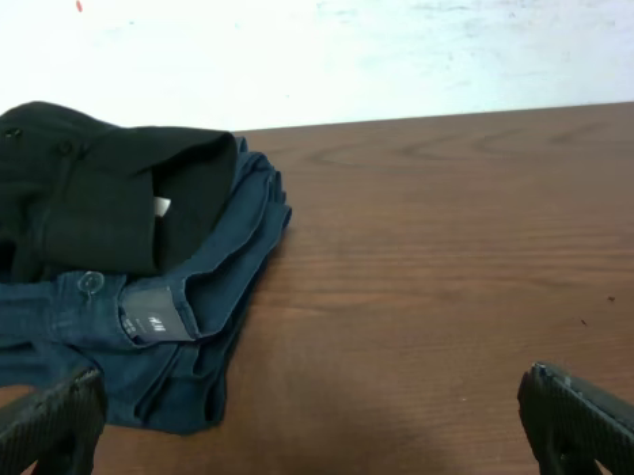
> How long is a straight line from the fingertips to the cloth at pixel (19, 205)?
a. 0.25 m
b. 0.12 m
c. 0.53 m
a
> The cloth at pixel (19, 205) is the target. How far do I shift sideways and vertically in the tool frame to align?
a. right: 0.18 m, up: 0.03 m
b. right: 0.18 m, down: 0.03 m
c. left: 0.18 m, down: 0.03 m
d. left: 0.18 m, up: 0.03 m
c
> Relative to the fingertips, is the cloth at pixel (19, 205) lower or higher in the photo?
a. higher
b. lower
a
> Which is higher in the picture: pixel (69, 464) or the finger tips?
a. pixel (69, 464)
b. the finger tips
b
